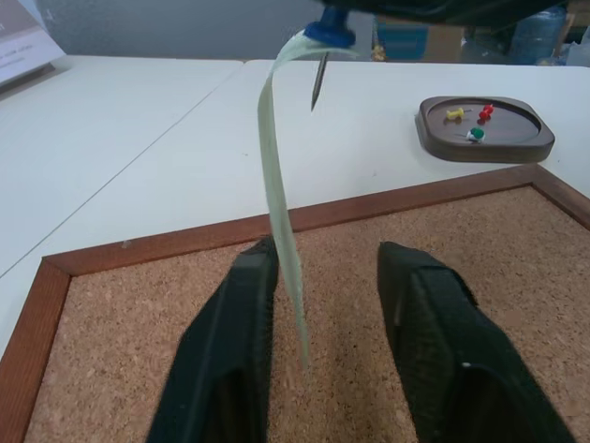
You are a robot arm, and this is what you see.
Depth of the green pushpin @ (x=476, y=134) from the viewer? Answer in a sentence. The green pushpin @ (x=476, y=134) sits about 10.5 inches away.
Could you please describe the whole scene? A cork board with a brown wooden frame lies on a white tabletop, and two dark gripper fingers extend over it. A blue pushpin with its metal point facing down is visible at the top, next to a thin, pale green strip that hangs down toward the board. Behind the board, a small brown tray contains yellow, red and green pushpins.
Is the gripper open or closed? The gripper is open.
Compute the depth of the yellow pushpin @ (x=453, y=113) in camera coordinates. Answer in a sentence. I'd say 11.7 inches.
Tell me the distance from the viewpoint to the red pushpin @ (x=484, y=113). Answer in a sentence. It's 11.6 inches away.
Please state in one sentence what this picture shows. The picture shows a robot gripper above a wood-framed cork board on a white table, with a blue pushpin and a pale green strip near the top and a small tray of pushpins beyond the board.
